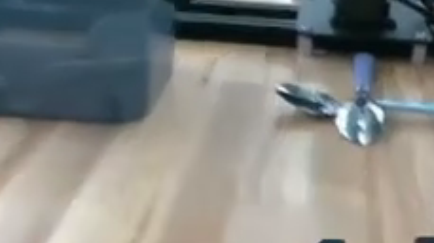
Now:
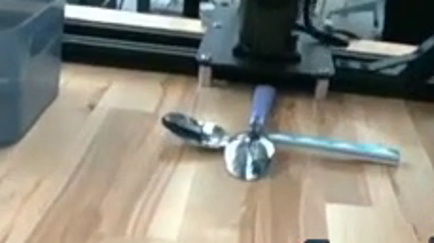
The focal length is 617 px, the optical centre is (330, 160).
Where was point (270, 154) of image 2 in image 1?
[380, 119]
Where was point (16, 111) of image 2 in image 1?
[145, 87]
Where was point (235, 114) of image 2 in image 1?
[340, 82]
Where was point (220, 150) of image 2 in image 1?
[333, 117]
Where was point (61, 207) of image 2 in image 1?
[198, 174]
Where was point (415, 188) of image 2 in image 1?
out of view
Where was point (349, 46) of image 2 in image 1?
out of view
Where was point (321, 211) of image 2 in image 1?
out of view
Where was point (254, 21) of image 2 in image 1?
out of view
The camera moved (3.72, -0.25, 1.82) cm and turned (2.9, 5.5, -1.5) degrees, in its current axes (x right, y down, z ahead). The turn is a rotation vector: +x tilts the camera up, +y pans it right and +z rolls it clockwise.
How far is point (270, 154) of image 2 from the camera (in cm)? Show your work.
In image 1: (380, 119)
Lens distortion: small
Without the rotation = (380, 119) rotated by (-2.9, -5.5, 1.5) degrees = (321, 151)
Shift in x = 321 - 270 = 51 px
Pixels from centre = 321 - 330 = -9 px
Depth = (focal length * move right - pixels from centre * move ahead) / shift = (617 * 3.72 - (-9) * 1.82) / 51 = (2295.24 - (-16.38)) / 51 = 2311.62 / 51 = 45.3 cm
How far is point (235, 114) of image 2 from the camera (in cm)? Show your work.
In image 1: (340, 82)
Lens distortion: small
Without the rotation = (340, 82) rotated by (-2.9, -5.5, 1.5) degrees = (282, 113)
Shift in x = 282 - 235 = 47 px
Pixels from centre = 282 - 330 = -48 px
Depth = (focal length * move right - pixels from centre * move ahead) / shift = (617 * 3.72 - (-48) * 1.82) / 47 = (2295.24 - (-87.36)) / 47 = 2382.6 / 47 = 50.7 cm
